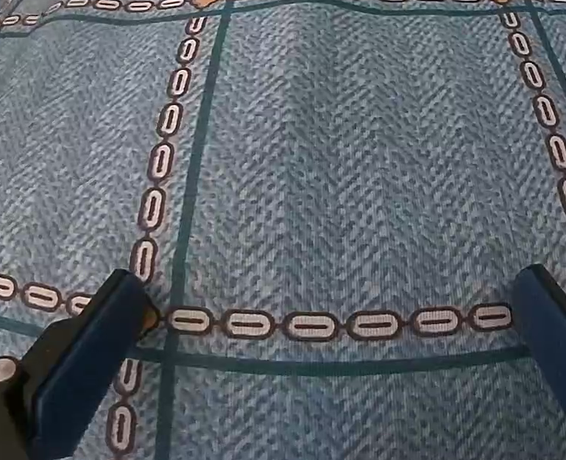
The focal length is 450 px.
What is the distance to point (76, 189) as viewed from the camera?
137mm

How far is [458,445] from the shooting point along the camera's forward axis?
97 millimetres

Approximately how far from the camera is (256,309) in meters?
0.115

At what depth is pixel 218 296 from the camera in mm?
118

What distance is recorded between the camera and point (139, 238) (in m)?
0.128

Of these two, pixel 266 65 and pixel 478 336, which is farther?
pixel 266 65

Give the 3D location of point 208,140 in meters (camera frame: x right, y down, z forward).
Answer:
(-0.024, -0.028, 0.139)

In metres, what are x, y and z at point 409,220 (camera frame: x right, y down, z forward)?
(0.035, -0.002, 0.123)

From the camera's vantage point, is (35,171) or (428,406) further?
(35,171)

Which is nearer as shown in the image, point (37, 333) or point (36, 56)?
point (37, 333)

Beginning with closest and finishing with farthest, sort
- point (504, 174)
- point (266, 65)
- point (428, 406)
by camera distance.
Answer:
point (428, 406) < point (504, 174) < point (266, 65)

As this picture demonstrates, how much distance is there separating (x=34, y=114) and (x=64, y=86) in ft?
0.053

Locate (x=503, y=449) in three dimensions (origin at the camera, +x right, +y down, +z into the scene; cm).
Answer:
(5.2, 5.8, 9.5)

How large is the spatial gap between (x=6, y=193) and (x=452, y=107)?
0.156 meters

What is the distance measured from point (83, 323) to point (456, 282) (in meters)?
0.092

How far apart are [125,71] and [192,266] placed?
0.279ft

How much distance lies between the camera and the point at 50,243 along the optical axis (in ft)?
0.424

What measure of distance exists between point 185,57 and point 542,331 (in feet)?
0.477

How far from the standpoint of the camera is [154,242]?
0.415 feet

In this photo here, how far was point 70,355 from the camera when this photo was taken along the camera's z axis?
3.17 inches

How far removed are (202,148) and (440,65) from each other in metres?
0.087

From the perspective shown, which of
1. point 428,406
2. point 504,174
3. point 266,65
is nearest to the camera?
point 428,406

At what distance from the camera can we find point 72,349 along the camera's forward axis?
0.082 meters
